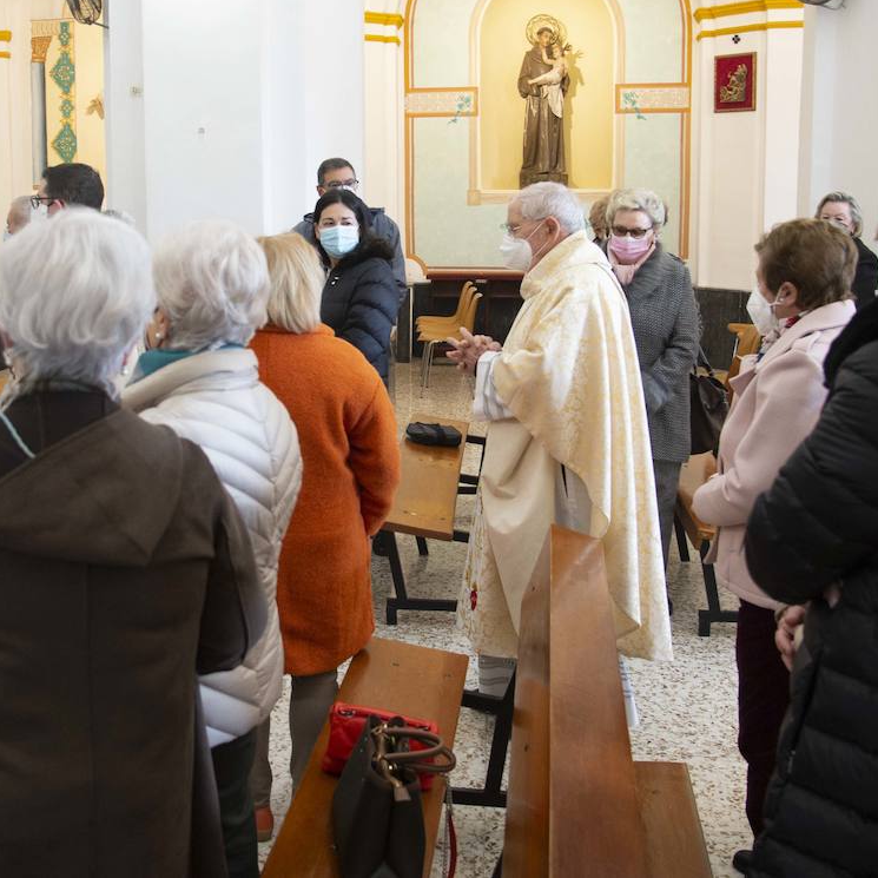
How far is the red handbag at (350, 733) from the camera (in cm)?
241.4
